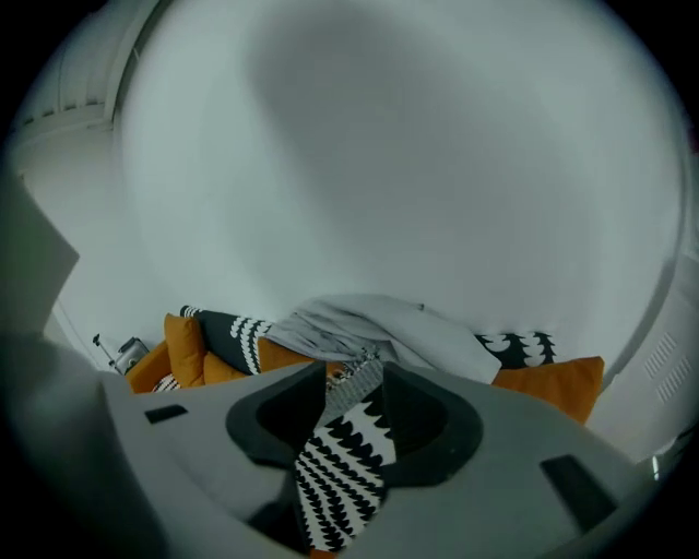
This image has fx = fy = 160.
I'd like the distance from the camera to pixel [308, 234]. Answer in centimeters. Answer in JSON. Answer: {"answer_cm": 26.9}
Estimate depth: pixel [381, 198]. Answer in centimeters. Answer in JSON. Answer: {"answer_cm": 20.7}
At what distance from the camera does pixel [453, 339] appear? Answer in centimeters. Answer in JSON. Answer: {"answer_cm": 19.3}
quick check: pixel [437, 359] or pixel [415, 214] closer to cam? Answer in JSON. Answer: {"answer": "pixel [437, 359]"}
